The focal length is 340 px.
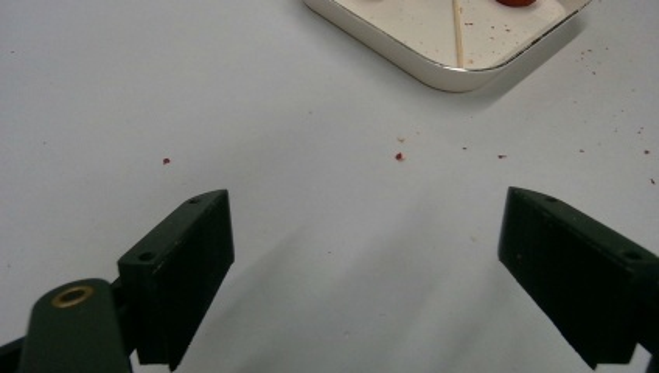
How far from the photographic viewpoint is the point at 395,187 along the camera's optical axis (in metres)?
0.142

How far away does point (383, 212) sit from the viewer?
5.32 inches

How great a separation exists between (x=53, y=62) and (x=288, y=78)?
126mm

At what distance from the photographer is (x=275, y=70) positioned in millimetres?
181

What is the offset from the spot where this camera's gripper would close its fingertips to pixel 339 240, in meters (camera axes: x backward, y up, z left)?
(-0.014, -0.013, 0.006)

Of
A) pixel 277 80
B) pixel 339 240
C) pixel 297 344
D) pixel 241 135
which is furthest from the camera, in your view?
pixel 277 80

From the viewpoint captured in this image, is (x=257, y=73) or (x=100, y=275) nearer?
(x=100, y=275)

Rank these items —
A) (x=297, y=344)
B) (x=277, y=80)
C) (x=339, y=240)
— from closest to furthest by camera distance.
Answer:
(x=297, y=344) → (x=339, y=240) → (x=277, y=80)

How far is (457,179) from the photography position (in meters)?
0.145

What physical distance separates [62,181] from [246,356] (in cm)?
10.6

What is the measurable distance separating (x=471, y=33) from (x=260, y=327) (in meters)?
0.197

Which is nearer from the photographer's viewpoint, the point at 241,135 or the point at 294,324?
the point at 294,324

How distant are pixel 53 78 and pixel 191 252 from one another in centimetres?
16.5

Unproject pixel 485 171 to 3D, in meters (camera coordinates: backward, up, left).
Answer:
(-0.148, 0.007, -0.068)

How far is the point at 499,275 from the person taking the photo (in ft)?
0.400

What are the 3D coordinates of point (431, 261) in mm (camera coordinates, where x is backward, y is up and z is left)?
(-124, -28, -37)

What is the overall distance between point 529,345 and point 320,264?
0.240ft

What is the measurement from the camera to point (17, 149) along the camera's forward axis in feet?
0.482

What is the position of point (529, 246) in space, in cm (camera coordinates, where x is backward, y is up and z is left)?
(-8.4, -1.5, -5.0)

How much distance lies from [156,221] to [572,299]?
0.132 metres

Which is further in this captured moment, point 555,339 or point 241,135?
point 241,135

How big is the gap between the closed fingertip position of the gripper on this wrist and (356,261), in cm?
2.2

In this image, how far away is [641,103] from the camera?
17.5cm

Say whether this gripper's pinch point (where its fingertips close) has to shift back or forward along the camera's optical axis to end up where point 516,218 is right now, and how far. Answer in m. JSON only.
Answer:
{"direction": "back", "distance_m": 0.024}

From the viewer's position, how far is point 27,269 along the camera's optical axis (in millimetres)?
118

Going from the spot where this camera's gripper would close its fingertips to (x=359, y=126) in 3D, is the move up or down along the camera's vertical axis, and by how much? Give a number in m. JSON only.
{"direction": "up", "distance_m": 0.036}

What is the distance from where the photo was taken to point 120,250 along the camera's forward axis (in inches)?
4.81
